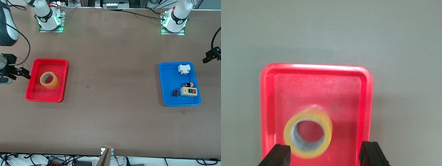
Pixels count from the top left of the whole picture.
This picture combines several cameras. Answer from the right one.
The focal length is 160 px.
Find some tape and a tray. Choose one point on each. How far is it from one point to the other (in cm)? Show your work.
Tape: at (327, 134), depth ≈ 37.6 cm
Tray: at (365, 119), depth ≈ 38.2 cm
Difference across the image ≈ 9.8 cm
Depth difference = 38.2 - 37.6 = 0.6 cm
Straight-line distance = √(difference across the image² + depth difference²) = √(9.8² + 0.6²) = 9.8 cm
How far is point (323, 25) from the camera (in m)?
0.383
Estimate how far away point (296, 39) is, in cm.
38.9
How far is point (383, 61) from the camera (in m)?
0.389
